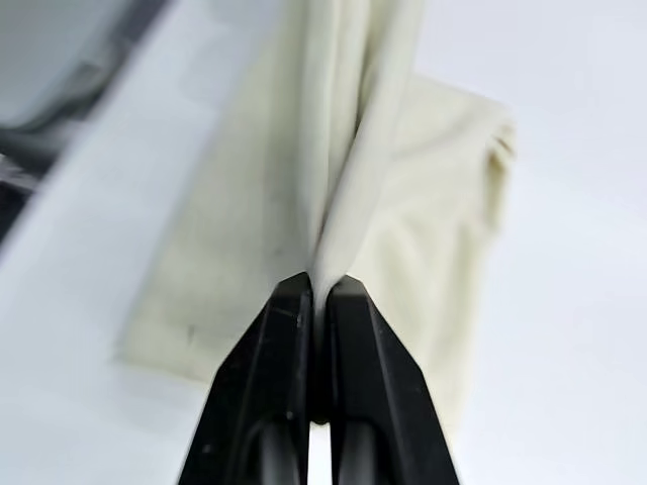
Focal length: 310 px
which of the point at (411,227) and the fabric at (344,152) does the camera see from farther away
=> the point at (411,227)
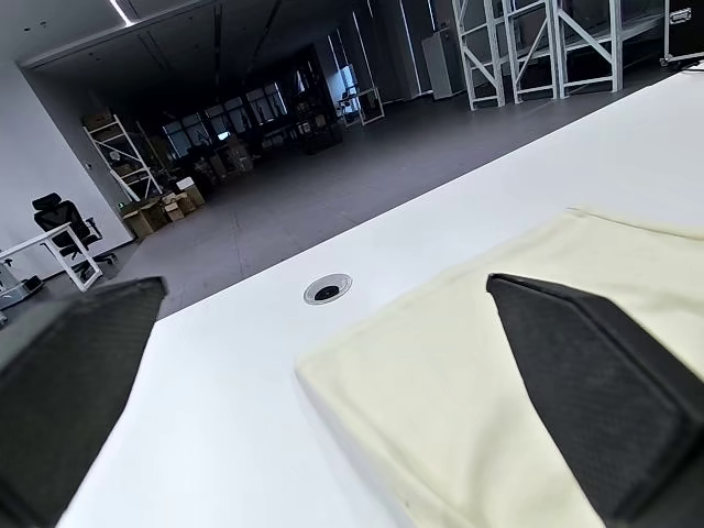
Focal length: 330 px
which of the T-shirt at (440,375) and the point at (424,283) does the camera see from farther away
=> the point at (424,283)
